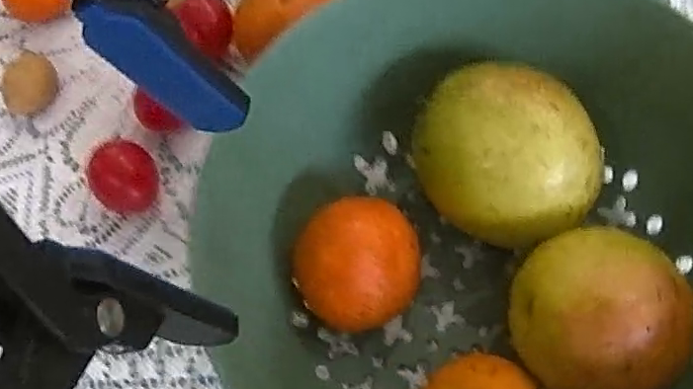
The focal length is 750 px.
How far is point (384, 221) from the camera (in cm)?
24.8
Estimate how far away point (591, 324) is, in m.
0.226
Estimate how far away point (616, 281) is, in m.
0.228
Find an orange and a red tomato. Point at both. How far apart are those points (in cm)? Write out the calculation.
Orange: at (358, 253), depth ≈ 24.3 cm
Red tomato: at (122, 173), depth ≈ 26.6 cm
Difference across the image ≈ 10.3 cm
Depth difference = 26.6 - 24.3 = 2.3 cm
Straight-line distance = √(difference across the image² + depth difference²) = √(10.3² + 2.3²) = 10.6 cm
